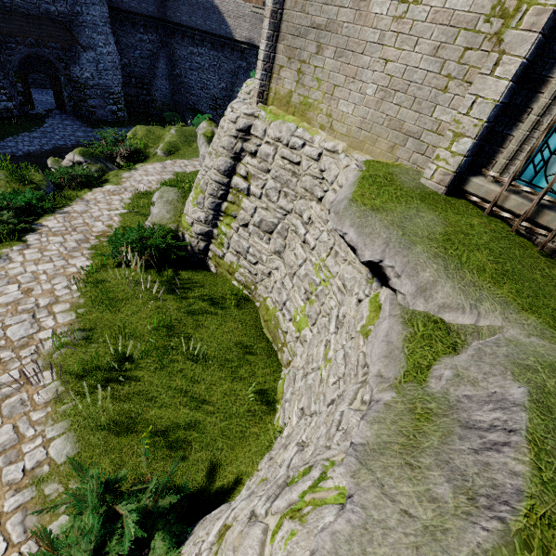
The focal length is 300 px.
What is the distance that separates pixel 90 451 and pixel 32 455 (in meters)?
0.83

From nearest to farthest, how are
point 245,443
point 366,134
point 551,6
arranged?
point 551,6 < point 245,443 < point 366,134

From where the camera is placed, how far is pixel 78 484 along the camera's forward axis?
175 inches

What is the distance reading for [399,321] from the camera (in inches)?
125

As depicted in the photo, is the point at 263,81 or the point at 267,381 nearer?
the point at 267,381

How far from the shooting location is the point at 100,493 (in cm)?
366

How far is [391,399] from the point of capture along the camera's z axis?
101 inches

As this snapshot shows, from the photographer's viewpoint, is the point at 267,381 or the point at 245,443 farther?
the point at 267,381

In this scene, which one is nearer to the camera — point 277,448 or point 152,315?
point 277,448

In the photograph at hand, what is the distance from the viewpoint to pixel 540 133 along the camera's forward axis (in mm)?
4094

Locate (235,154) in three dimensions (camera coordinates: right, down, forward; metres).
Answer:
(-1.09, -3.13, 7.42)

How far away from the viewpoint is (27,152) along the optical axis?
18259 mm

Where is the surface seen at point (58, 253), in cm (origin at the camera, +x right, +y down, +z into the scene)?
(-616, -68, 815)

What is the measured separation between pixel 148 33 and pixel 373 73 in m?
31.8

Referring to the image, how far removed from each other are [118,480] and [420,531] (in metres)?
3.87

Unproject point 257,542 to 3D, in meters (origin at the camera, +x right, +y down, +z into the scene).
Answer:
(-0.15, 1.88, 2.15)

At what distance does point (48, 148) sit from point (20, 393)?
20.7m

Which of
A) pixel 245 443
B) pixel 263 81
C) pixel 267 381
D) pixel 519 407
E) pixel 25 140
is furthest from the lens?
pixel 25 140

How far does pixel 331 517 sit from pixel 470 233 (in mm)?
3620

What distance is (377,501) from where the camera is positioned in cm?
183

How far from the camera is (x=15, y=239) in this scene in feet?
26.8

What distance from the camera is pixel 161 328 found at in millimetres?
6732

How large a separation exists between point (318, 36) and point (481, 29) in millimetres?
2892
